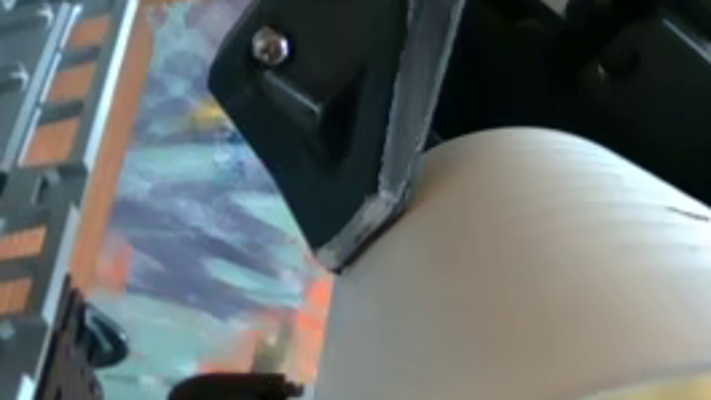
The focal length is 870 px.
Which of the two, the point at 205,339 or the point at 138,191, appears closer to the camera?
the point at 138,191

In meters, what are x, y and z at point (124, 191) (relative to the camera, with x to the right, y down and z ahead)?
(-0.281, -0.010, 1.043)

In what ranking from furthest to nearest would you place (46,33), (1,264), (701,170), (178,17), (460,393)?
(178,17)
(46,33)
(1,264)
(701,170)
(460,393)

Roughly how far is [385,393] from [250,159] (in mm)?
929

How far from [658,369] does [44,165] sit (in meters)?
0.379

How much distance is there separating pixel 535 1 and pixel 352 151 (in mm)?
68

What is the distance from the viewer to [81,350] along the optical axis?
0.539 m

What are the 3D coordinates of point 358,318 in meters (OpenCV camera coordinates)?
(0.000, 0.015, 0.111)

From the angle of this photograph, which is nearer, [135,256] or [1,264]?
[1,264]

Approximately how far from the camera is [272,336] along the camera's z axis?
3.929ft

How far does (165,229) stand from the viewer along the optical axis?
3.564ft

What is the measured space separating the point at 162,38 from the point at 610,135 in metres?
0.785

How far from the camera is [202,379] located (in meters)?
0.445

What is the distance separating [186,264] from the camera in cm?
112.3

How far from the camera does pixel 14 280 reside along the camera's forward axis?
36.6 cm

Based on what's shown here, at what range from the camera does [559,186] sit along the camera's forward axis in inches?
4.48

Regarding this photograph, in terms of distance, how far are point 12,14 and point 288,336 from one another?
0.815 meters

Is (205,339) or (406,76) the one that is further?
(205,339)

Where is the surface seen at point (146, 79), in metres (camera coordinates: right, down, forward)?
(-0.229, -0.131, 0.939)

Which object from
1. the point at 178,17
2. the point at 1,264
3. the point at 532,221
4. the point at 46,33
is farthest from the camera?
the point at 178,17

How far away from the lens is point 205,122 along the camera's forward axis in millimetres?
978

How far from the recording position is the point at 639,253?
94 mm
